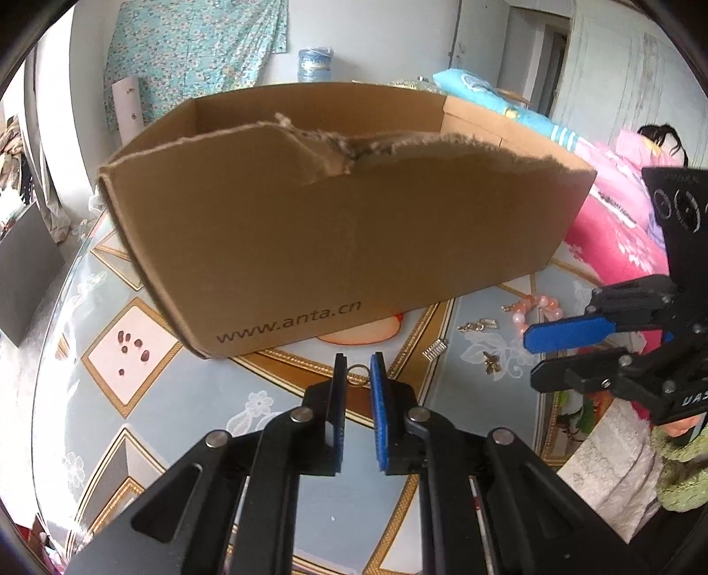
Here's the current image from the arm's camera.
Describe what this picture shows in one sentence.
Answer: A gripper with black and blue fingers holds a small ring over a table with a patterned cover, where a torn cardboard box and a few small trinkets lie, with another gripper reaching in from the right.
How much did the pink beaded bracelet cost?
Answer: I can't tell its price from the photo.
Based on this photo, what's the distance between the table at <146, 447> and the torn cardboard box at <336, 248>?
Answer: 140 mm
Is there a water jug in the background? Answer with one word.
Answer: Yes
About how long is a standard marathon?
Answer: About 42 kilometres
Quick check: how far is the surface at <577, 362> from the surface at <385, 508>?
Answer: 109 mm
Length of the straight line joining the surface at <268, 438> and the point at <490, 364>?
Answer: 135 mm
